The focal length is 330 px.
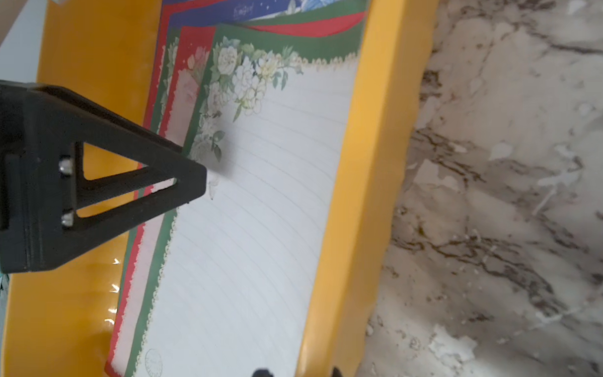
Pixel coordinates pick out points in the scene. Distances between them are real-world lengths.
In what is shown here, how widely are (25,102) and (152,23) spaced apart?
6.04 inches

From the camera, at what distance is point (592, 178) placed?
109mm

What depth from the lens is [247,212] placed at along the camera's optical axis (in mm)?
177

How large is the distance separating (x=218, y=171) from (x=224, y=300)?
6.8cm

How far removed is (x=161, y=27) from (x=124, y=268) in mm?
169

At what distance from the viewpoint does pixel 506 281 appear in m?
0.119

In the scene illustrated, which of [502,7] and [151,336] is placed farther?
[151,336]

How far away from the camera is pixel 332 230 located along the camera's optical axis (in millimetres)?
77

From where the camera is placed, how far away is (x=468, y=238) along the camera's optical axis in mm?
127

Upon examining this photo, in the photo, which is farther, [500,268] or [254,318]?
[254,318]

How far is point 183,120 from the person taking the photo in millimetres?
217

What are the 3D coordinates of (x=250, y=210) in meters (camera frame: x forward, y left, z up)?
(0.175, 0.027, -0.011)

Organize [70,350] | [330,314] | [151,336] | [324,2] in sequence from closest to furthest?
[330,314]
[324,2]
[151,336]
[70,350]

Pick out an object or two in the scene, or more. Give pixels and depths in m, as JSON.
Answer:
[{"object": "green-bordered sheet", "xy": [245, 240], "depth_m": 0.175}]

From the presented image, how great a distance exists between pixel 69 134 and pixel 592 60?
181 millimetres

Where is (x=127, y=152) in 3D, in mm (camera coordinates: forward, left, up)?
(137, 73, 14)

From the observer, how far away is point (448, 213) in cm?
13.2

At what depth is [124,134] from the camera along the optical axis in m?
0.135
